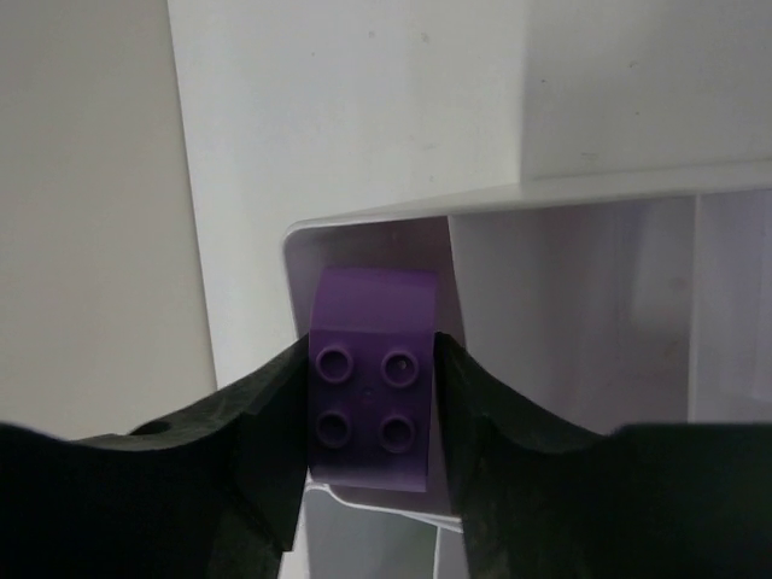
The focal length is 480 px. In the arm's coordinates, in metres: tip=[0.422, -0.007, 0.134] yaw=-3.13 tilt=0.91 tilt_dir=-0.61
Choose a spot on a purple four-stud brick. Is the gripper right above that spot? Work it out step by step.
Purple four-stud brick: at (370, 368)
Spot straight below the gripper: (561, 263)
Error right in the picture ≈ 0.017 m, after correcting for the viewing angle (in raw pixels, the point is left of the landing spot)
Error up in the picture ≈ 0.008 m, after correcting for the viewing angle (in raw pixels, the point is below the landing spot)
Picture right, in the arm's axes = (cos(yaw), sin(yaw)) = (cos(-3.13), sin(-3.13)) = (-1.000, -0.012)
Picture up, in the arm's axes = (-sin(yaw), cos(yaw)) = (0.012, -1.000)
Move = error right × picture right + error up × picture up = 0.017 × (-1.000, -0.012) + 0.008 × (0.012, -1.000) = (-0.017, -0.008) m
New position = tip + move = (0.422, -0.007) + (-0.017, -0.008) = (0.405, -0.015) m
Distance to move = √((-0.017)² + (-0.008)²) = 0.019 m
Lined up (within 0.02 m)? 0.019 < 0.02, so yes
